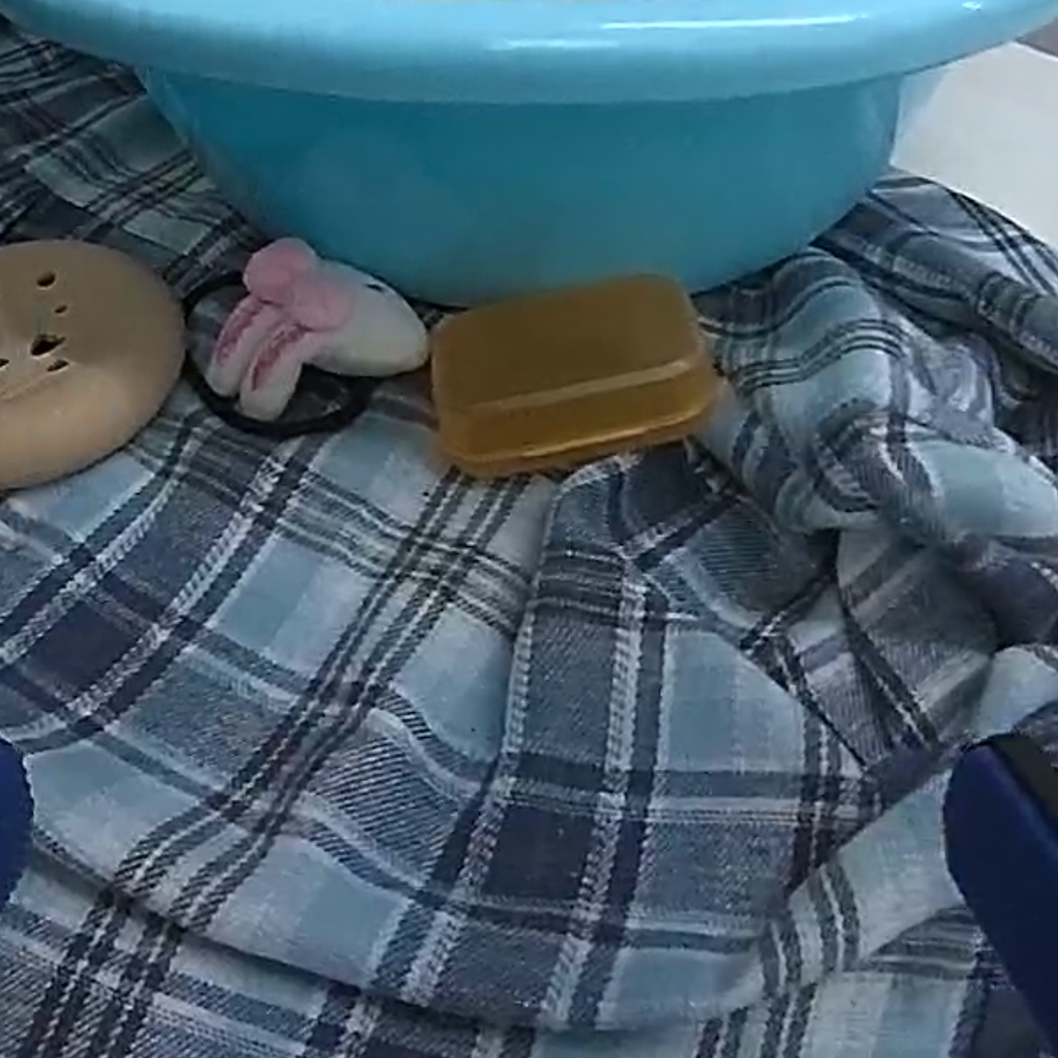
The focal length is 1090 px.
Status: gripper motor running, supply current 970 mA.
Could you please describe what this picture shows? A blue basin, an amber-coloured box-like object, a white and pink bunny-like item with a black band, and a tan round object with holes rest on a crumpled plaid cloth.
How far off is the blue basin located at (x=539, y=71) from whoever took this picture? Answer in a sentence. The camera is separated from the blue basin located at (x=539, y=71) by 15 centimeters.
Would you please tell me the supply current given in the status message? The supply current is 970 mA.
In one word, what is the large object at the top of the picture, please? Basin
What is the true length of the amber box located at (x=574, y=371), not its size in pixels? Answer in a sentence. The estimated length of the amber box located at (x=574, y=371) is 6 centimeters.
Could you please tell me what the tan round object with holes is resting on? The plaid cloth
